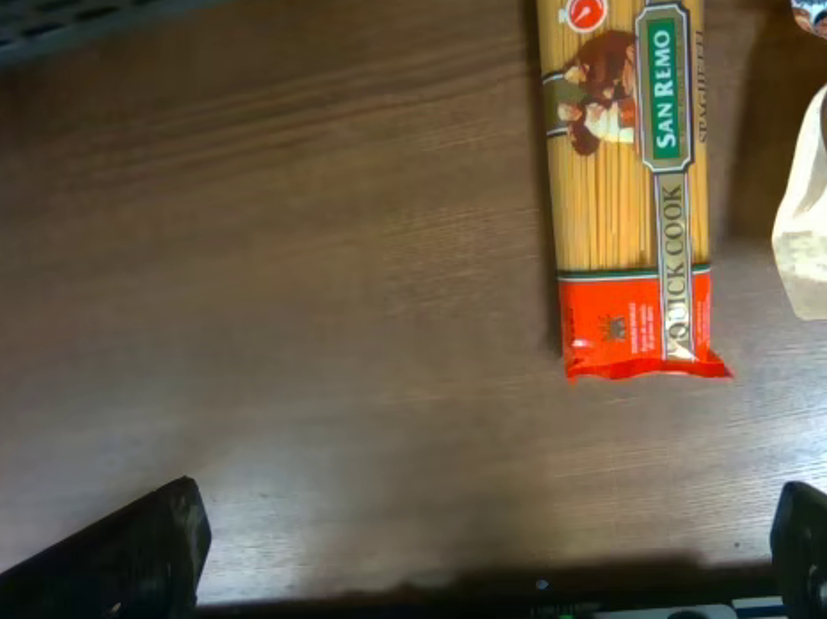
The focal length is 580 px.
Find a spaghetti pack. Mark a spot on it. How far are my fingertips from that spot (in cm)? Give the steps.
Where the fingertips would meet: at (490, 510), depth ≈ 9.5 cm
Spaghetti pack: at (622, 25), depth ≈ 28.3 cm
Ahead = object depth − fingertip depth = 28.3 − 9.5 = 18.8 cm
Right of the fingertips ≈ 6.4 cm
Down from the fingertips ≈ -17.0 cm
Distance = √(ahead² + right² + down²) = √(18.8² + 6.4² + (-17.0)²) = 26.1 cm
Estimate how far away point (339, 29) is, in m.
0.343
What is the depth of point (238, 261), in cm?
38.1
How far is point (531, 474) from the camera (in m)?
0.369
